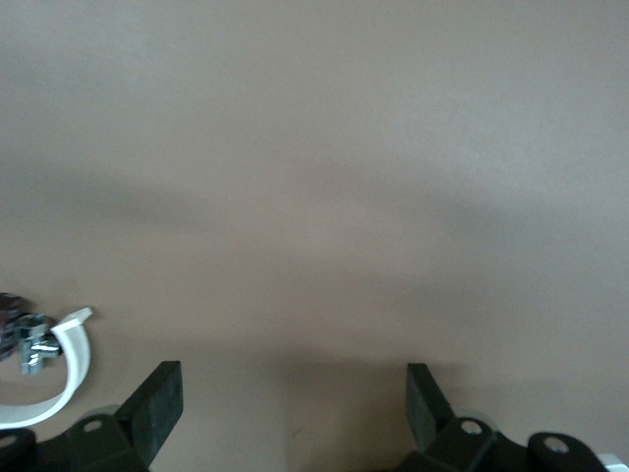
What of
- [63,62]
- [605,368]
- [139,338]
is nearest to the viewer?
[63,62]

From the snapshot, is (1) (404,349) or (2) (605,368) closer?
(1) (404,349)

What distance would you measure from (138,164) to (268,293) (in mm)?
173

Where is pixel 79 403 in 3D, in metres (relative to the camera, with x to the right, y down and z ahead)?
(-0.258, 0.177, 0.409)

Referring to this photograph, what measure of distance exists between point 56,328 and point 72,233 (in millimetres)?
91

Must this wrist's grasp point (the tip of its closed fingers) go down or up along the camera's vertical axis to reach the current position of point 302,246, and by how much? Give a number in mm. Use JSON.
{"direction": "up", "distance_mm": 56}

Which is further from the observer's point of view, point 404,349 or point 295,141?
point 404,349

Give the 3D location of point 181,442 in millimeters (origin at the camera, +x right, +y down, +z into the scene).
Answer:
(-159, 235, 440)

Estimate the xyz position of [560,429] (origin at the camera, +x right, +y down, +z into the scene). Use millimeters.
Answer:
(322, 250, 500)

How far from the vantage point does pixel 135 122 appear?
326 millimetres

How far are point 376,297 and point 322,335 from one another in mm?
72

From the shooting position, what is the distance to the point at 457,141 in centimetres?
36.1

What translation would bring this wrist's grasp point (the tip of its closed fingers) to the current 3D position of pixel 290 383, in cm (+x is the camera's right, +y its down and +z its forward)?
(-2.0, 10.0, 26.6)

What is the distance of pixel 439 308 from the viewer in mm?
419

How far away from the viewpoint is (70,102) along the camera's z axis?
31.6 centimetres

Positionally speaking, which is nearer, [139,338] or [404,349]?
[139,338]

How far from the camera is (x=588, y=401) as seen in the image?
488 mm

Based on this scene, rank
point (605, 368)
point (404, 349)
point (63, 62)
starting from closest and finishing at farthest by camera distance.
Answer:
point (63, 62) < point (404, 349) < point (605, 368)

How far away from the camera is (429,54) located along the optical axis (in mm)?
334

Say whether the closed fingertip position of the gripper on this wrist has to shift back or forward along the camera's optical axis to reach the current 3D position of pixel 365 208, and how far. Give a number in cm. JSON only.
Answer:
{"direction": "forward", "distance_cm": 20.9}

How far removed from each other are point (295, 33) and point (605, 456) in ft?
2.14

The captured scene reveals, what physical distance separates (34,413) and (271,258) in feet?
0.97

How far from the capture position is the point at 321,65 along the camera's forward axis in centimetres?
32.7

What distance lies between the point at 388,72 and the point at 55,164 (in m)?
0.30

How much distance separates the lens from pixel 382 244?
1.271 feet

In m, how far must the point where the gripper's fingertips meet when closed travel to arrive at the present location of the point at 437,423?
0.07

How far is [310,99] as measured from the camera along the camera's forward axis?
0.34 m
